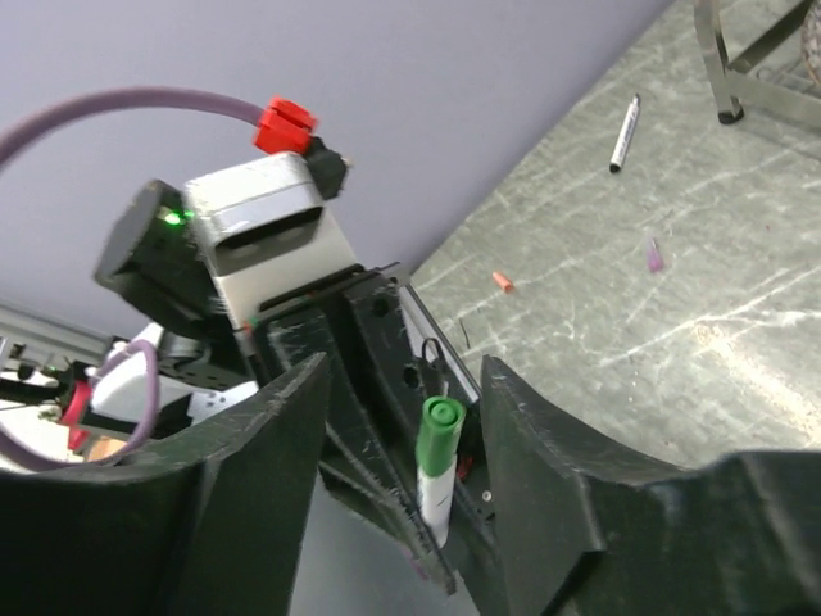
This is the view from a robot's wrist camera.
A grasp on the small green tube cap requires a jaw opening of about 1.2 cm.
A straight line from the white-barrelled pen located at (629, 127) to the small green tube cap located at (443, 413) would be 57.4 cm long.
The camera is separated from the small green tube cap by 14.5 cm.
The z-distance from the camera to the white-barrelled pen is 60.3 cm.
